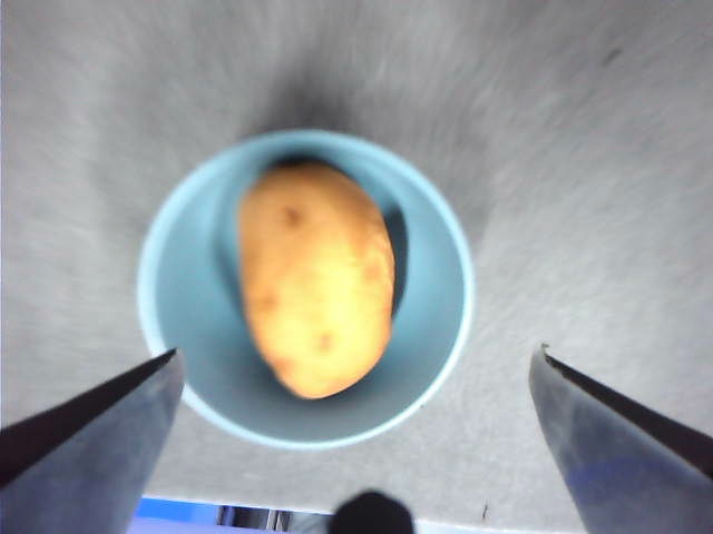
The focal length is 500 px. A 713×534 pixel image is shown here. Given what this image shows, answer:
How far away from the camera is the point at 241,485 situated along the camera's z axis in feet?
0.865

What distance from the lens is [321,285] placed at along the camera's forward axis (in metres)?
0.180

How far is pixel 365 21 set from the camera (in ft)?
0.698

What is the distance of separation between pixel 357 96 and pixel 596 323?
0.166m

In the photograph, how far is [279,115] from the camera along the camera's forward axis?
0.220m

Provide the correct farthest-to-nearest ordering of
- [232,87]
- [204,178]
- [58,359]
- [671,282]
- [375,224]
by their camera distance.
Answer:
[671,282] → [58,359] → [232,87] → [375,224] → [204,178]

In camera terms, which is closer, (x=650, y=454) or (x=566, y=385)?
(x=650, y=454)

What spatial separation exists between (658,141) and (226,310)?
217mm

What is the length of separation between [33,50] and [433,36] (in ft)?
0.539

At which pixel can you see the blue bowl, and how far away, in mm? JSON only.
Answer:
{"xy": [435, 333], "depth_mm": 208}

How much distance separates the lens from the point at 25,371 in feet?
0.778

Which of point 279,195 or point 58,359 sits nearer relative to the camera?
point 279,195

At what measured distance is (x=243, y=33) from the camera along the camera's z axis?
20.9 cm

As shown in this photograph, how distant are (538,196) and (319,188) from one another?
0.115 meters

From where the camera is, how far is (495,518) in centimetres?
28.4

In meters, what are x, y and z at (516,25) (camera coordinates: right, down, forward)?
(0.065, -0.105, 0.219)

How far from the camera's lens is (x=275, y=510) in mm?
269

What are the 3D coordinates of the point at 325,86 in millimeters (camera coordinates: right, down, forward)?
(-17, -78, 218)

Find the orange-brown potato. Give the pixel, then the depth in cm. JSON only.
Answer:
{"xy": [316, 279], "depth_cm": 18.0}
